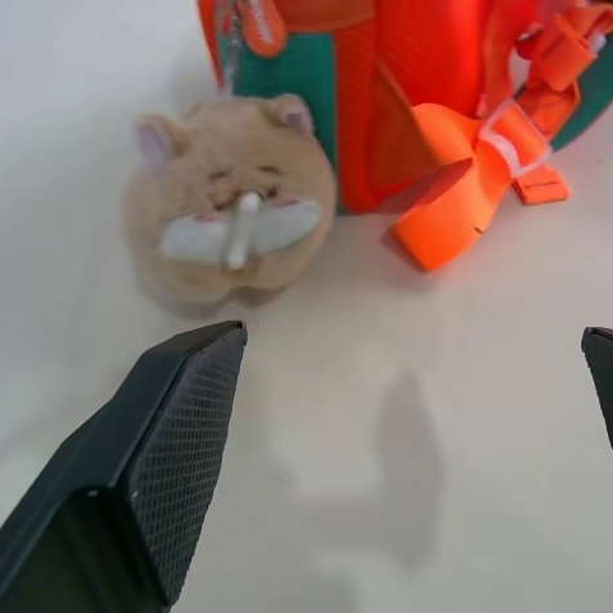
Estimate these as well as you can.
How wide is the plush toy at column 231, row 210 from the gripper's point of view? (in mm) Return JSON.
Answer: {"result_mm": 73}
